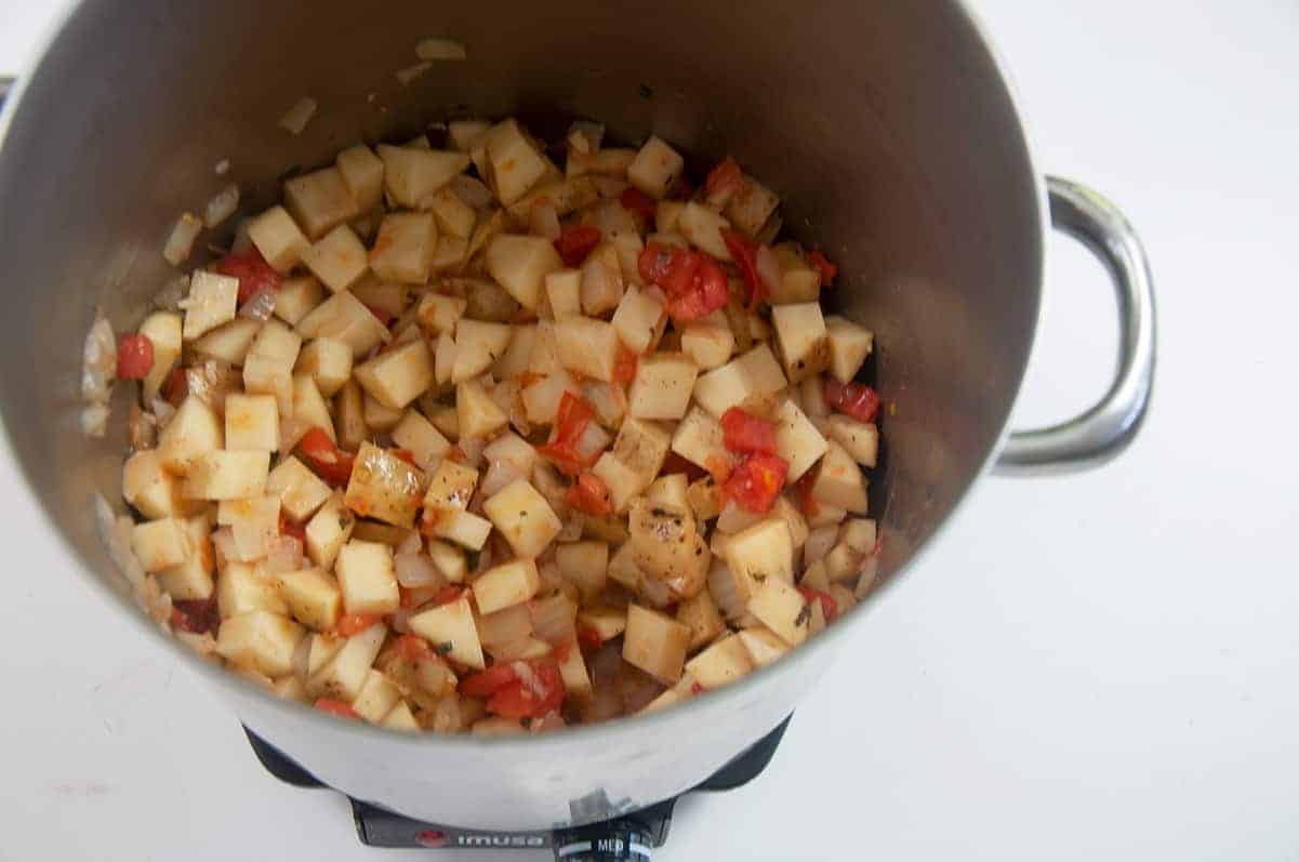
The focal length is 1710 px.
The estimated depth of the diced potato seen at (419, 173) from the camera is forty-nine centimetres.
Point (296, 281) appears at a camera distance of forty-eight centimetres.
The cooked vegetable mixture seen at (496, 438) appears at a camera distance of forty-seven centimetres.
